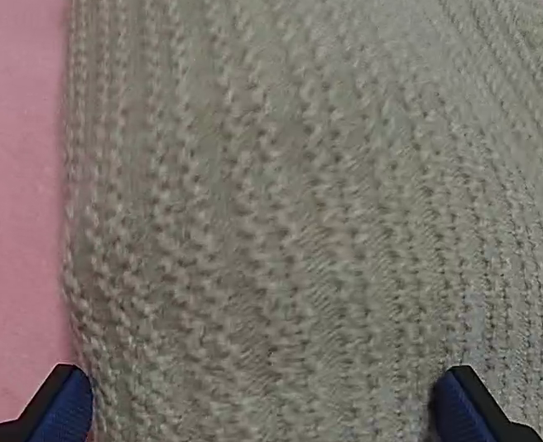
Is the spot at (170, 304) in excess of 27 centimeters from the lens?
No
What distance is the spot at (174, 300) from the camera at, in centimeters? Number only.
13
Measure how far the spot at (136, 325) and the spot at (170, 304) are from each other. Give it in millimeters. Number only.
10
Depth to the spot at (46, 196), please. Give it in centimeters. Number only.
16
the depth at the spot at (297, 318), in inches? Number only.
5
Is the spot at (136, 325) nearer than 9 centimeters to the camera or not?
No
